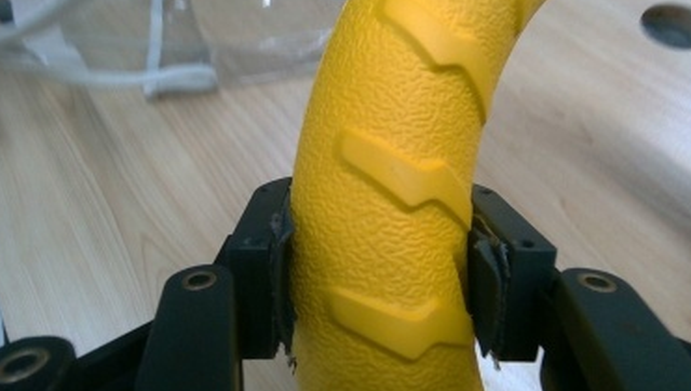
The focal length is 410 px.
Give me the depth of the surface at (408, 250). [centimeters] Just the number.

7.6

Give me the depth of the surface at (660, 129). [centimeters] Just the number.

28.0

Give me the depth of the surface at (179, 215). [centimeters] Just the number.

27.5

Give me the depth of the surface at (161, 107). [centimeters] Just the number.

31.5

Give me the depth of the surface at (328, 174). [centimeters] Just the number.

8.0

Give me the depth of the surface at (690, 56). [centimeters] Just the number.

30.2

